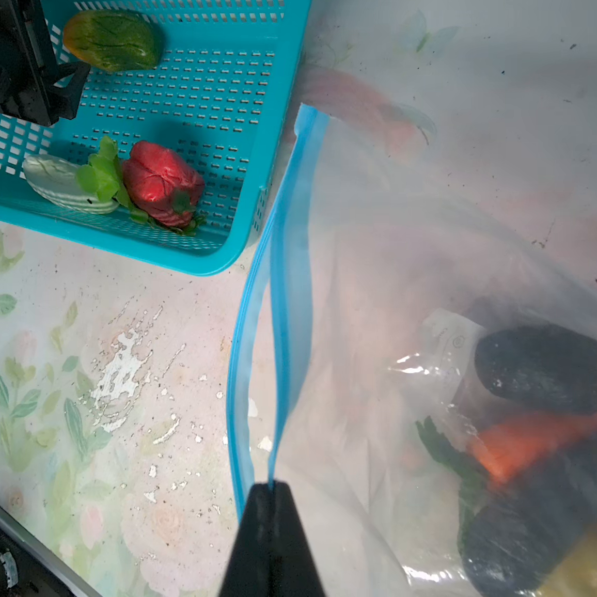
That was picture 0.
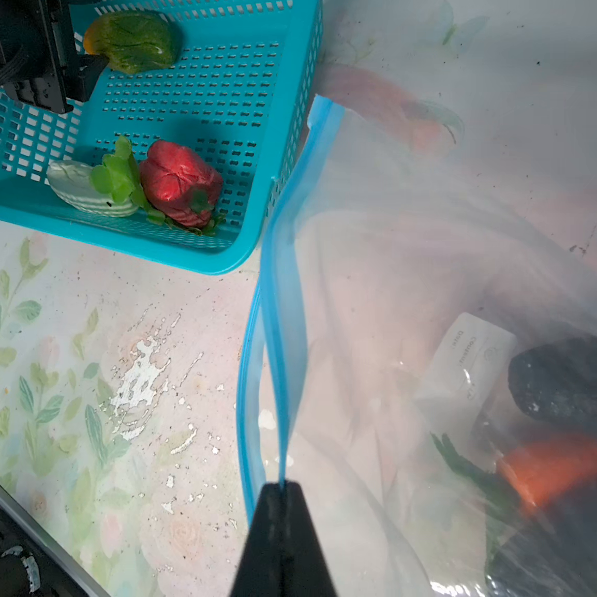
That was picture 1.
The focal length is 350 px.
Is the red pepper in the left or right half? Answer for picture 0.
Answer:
left
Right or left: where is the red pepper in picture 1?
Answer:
left
